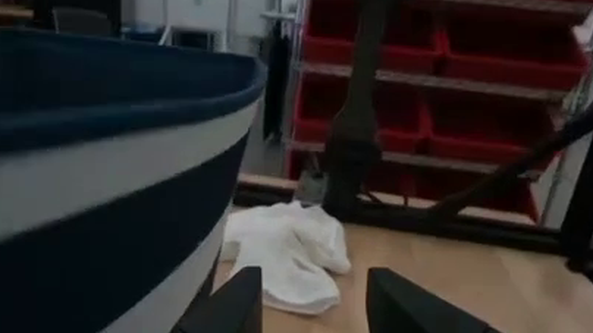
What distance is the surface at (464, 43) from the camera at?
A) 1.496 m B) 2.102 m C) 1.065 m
B)
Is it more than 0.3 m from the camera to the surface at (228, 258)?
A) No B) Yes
B)
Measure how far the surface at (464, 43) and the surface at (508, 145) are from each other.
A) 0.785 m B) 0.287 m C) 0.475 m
C)
